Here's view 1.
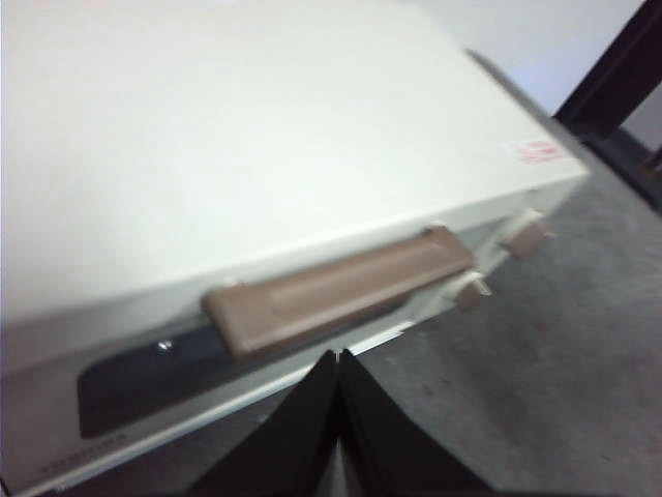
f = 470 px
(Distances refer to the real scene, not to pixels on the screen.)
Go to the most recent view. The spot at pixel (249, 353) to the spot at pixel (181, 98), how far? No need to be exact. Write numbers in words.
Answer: Twelve centimetres.
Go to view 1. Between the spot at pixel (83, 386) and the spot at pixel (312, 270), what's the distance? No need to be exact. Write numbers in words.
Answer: Ten centimetres.
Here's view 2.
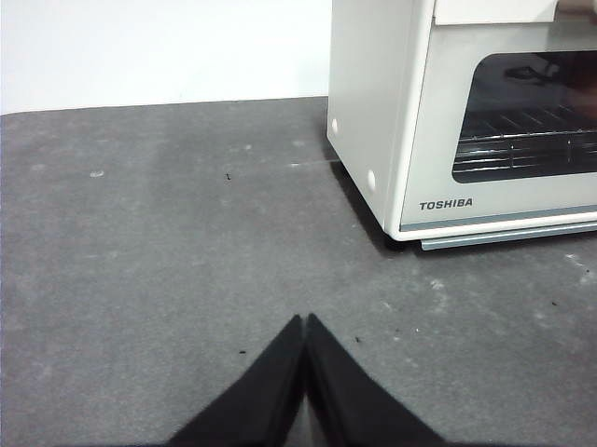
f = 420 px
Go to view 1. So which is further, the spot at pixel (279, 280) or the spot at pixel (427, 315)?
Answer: The spot at pixel (427, 315).
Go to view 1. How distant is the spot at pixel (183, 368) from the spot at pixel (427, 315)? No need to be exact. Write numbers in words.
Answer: Twenty-six centimetres.
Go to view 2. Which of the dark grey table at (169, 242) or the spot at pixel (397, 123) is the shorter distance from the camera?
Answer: The spot at pixel (397, 123).
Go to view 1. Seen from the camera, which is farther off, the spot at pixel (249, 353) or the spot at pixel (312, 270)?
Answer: The spot at pixel (312, 270).
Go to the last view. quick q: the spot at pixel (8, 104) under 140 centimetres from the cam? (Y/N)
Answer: Y.
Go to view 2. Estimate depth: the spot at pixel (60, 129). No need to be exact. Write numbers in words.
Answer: Fifty-nine centimetres.
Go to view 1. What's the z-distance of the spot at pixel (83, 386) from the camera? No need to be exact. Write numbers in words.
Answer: Eighteen centimetres.
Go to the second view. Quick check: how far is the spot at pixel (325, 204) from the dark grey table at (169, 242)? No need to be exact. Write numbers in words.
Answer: Fifteen centimetres.
